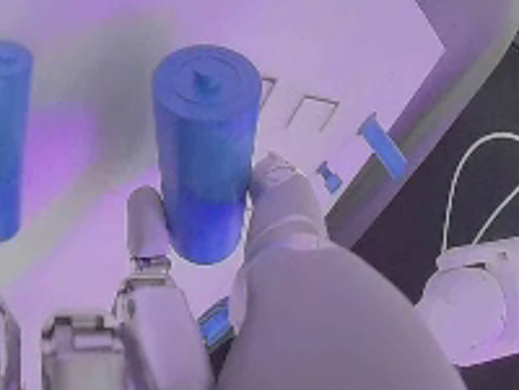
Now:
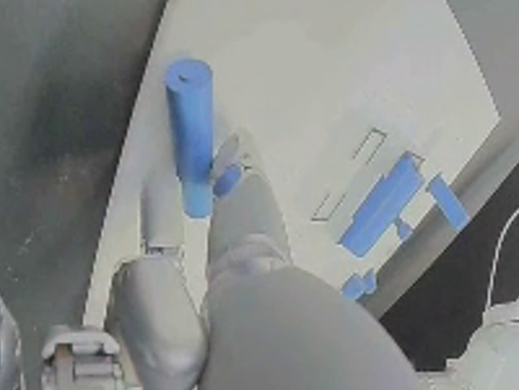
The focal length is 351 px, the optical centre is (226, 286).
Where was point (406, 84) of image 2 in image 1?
[301, 18]
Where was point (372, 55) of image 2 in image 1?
out of view
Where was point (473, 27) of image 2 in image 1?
out of view
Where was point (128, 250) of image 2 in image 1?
out of view
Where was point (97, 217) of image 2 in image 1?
out of view
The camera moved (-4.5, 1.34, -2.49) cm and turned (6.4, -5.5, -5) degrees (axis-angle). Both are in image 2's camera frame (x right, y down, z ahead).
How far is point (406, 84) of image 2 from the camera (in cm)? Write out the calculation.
In image 1: (301, 18)
Lens distortion: too large to triangulate
Depth ≈ 16.7 cm
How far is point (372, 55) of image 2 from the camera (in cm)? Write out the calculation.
In image 1: out of view, so can't triangulate
Depth ≈ 13.9 cm
